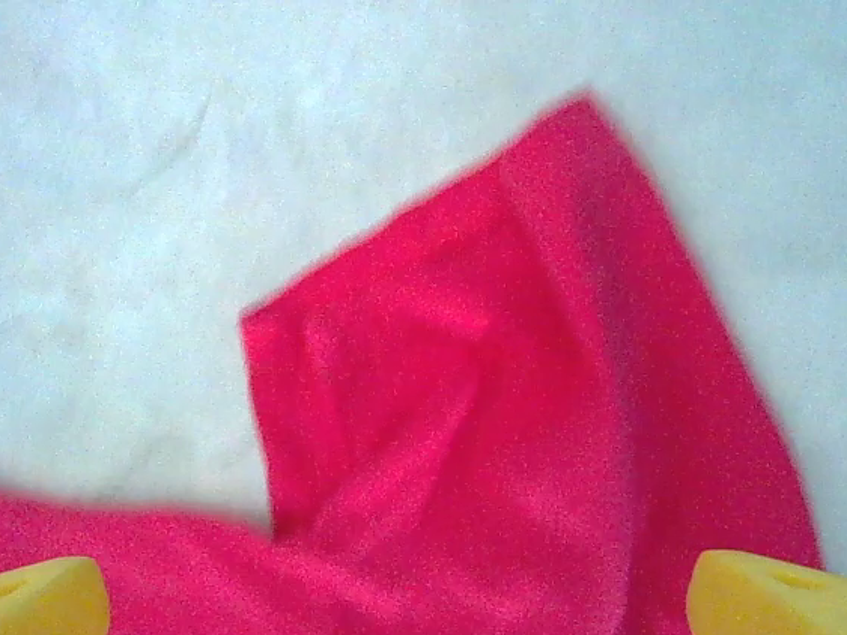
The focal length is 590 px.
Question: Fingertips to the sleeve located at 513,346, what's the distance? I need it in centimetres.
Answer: 12.2 cm

